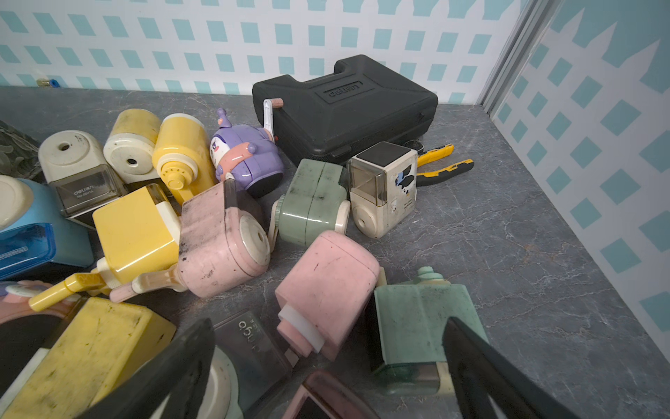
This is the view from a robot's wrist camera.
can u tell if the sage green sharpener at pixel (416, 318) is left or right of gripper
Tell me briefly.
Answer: Right, that's it.
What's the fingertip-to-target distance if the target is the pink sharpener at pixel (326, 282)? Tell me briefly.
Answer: I'd put it at 0.063 m.
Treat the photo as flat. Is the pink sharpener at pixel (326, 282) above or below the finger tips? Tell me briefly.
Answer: In the photo, the pink sharpener at pixel (326, 282) is above the finger tips.
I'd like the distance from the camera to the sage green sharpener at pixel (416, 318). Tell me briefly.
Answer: Around 0.169 m.
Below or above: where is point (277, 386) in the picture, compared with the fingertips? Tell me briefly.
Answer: Point (277, 386) appears below the fingertips in the picture.
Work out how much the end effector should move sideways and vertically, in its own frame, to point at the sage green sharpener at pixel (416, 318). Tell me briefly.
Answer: You'd move 0.062 m to the right and 0.056 m down.
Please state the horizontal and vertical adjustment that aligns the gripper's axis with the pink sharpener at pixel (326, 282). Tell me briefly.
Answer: You'd move 0.004 m to the left and 0.026 m down.
